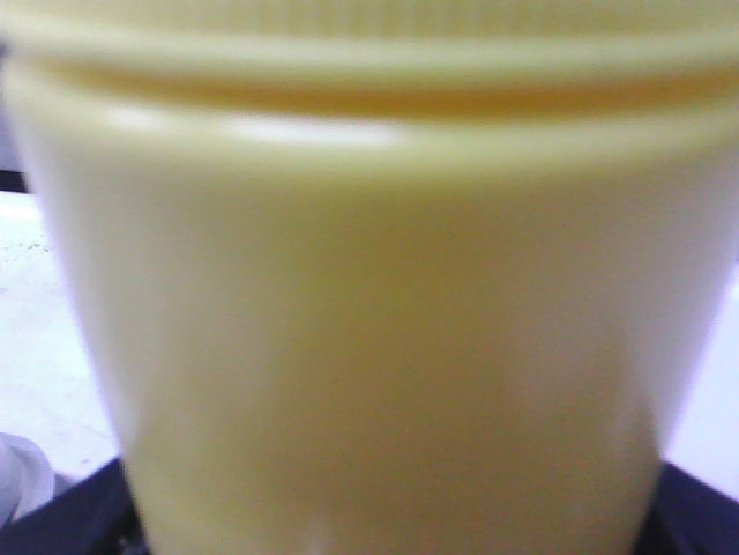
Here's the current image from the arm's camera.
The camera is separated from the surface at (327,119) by 3.3 in.
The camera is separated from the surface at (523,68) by 4.2 in.
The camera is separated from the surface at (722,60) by 5.1 in.
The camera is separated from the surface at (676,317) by 3.9 in.
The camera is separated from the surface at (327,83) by 3.6 in.
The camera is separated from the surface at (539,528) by 2.6 in.
